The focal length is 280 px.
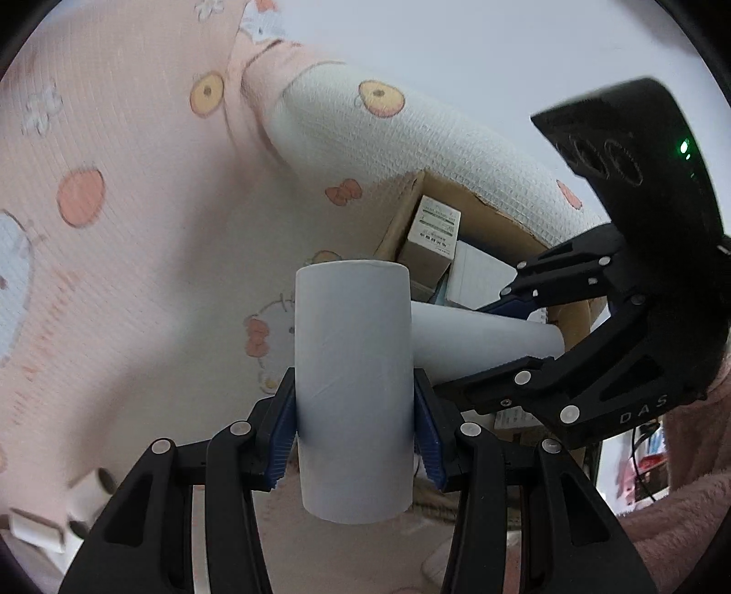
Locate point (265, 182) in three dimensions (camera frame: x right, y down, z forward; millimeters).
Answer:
(-141, -179, 368)

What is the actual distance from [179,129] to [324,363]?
0.355m

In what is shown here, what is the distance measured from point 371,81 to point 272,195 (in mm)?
217

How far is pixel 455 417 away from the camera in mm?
85

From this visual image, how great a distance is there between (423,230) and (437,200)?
0.063 metres

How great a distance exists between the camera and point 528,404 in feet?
0.316

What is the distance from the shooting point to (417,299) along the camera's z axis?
29.3cm

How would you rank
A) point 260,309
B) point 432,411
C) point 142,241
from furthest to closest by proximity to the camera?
1. point 260,309
2. point 142,241
3. point 432,411

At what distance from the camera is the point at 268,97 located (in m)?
0.254

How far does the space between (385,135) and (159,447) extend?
1.058 feet

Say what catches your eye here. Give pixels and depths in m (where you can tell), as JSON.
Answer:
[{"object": "pink fluffy sleeve", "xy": [685, 503]}, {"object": "box", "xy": [462, 192], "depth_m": 0.270}, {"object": "white paper roll", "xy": [354, 320], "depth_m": 0.096}]

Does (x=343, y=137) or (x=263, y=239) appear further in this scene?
(x=263, y=239)

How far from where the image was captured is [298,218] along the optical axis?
1.308ft

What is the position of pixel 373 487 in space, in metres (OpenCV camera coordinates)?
(0.004, 0.066, 0.086)

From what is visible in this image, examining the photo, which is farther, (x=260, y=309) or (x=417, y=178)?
(x=260, y=309)

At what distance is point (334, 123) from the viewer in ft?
0.901

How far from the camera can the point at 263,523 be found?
239 mm

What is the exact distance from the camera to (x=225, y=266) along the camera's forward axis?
0.347 meters
